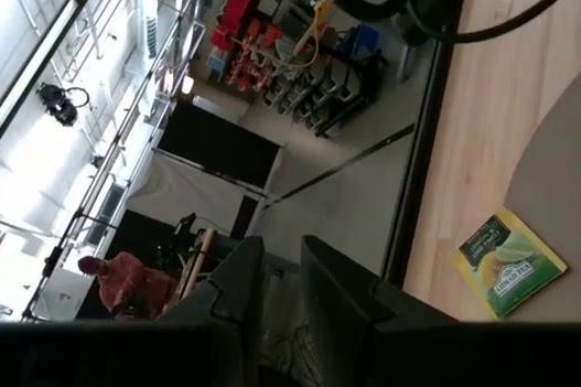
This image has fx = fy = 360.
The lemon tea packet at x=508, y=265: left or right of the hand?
right

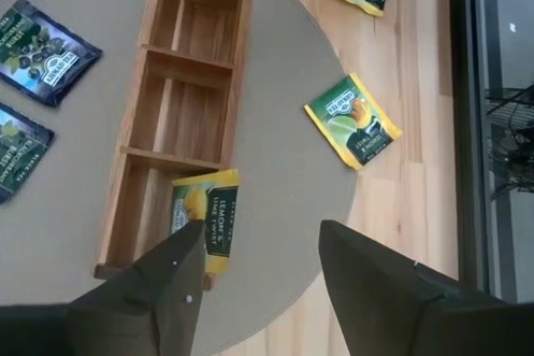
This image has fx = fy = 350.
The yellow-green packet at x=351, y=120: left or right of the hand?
right

